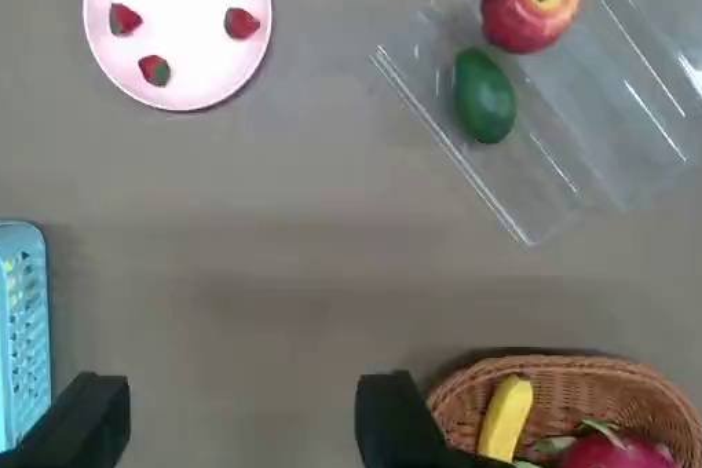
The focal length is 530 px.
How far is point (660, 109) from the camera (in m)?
0.60
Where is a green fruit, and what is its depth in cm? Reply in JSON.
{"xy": [483, 91], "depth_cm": 51.6}
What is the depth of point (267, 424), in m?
0.67
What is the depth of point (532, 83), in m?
0.59
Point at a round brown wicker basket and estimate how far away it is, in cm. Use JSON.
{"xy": [621, 391], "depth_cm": 63.9}
